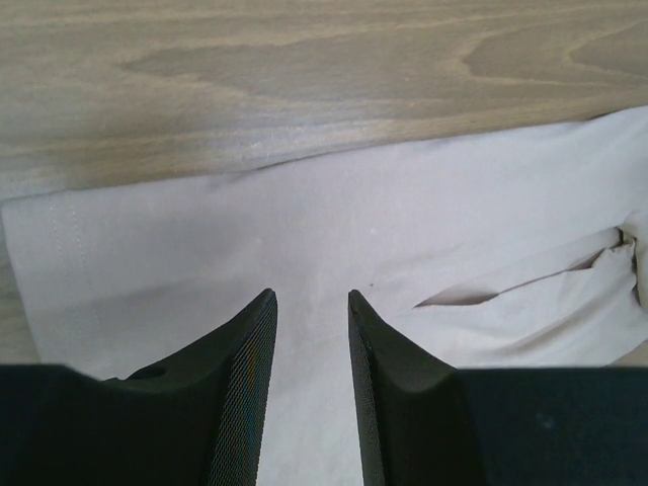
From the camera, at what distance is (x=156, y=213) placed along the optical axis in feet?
0.564

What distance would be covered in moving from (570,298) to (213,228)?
0.302 m

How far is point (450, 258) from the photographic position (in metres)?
0.258

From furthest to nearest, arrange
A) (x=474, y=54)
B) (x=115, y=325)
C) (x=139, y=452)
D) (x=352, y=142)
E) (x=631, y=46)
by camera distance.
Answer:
(x=631, y=46) > (x=474, y=54) > (x=352, y=142) > (x=115, y=325) > (x=139, y=452)

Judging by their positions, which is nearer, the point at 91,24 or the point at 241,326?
the point at 241,326

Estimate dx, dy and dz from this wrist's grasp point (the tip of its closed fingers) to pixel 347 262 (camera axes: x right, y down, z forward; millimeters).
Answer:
(18, -10, 73)

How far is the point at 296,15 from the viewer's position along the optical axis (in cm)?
18.7

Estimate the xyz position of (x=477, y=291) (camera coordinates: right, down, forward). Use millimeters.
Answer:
(106, 30, 277)

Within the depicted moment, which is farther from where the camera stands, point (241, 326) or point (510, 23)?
point (510, 23)

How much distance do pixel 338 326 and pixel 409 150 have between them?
11.0 centimetres

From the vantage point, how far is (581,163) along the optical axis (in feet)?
1.019

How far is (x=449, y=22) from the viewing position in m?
0.230

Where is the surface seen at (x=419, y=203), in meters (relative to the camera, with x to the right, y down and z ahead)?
(0.056, -0.027, 0.240)

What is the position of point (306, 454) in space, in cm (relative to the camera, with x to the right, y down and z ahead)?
(-1.2, 12.0, 22.9)

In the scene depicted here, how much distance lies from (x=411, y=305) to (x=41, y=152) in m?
0.204

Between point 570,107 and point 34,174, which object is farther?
point 570,107

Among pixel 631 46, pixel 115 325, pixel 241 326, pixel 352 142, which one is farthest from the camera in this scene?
pixel 631 46

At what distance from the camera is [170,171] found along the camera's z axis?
0.172m

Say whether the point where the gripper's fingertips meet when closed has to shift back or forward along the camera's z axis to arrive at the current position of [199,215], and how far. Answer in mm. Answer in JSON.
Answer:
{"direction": "forward", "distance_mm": 32}

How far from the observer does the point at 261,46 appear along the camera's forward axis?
0.596 ft

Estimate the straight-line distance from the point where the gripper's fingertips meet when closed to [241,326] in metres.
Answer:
0.048

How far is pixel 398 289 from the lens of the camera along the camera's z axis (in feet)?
0.794

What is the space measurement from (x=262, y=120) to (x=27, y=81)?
0.091 metres

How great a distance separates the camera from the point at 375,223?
22.7 centimetres

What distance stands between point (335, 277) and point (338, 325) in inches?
1.11

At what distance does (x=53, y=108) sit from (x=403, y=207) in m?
0.175

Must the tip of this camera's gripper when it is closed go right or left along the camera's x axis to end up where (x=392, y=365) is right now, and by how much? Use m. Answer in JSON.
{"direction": "right", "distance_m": 0.019}
